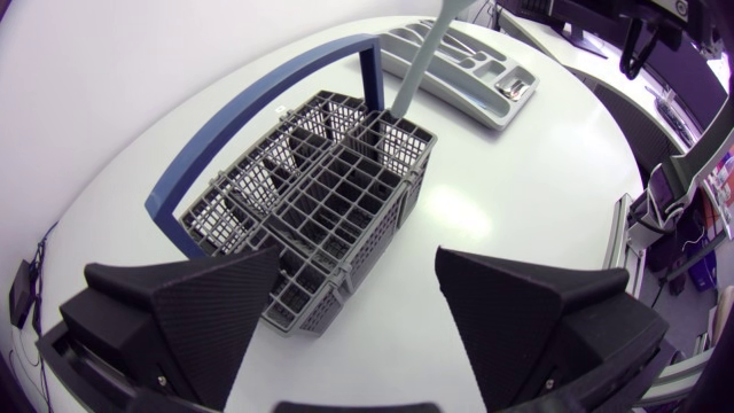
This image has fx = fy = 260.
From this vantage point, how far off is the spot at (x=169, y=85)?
I'd say 477 mm.
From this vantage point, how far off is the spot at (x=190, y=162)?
I'd say 111 mm.
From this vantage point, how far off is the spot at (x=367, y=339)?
I'd say 242 mm.
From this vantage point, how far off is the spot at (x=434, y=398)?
I'd say 197 mm.
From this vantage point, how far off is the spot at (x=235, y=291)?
I'd say 70 mm.
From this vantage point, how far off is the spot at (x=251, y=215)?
I'd say 201 mm.
